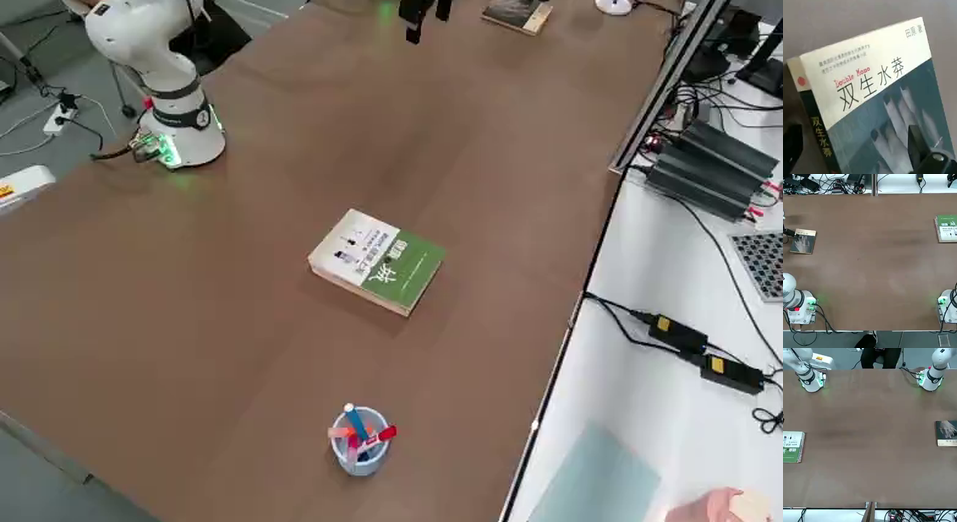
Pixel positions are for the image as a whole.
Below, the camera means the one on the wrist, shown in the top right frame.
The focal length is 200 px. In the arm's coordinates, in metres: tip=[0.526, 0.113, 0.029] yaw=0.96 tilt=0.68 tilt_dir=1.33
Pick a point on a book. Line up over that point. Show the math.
Book: pixel (876, 109)
Going straight down, the gripper lands at: (856, 129)
Gap right in the picture ~ 0.019 m
Gap up in the picture ~ 0.015 m
Picture right, in the arm's axes = (cos(yaw), sin(yaw)) = (cos(0.96), sin(0.96)) = (0.574, 0.819)
Picture up, in the arm's axes = (-sin(yaw), cos(yaw)) = (-0.819, 0.574)
Move = gap right * picture right + gap up * picture up = 0.019 * (0.574, 0.819) + 0.015 * (-0.819, 0.574) = (-0.001, 0.024) m
Goal = tip + move = (0.526, 0.113) + (-0.001, 0.024) = (0.525, 0.137) m
Length of the move = sqrt((-0.001)**2 + 0.024**2) = 0.024 m
Already lined up (within 0.02 m)? 0.024 >= 0.02, so no
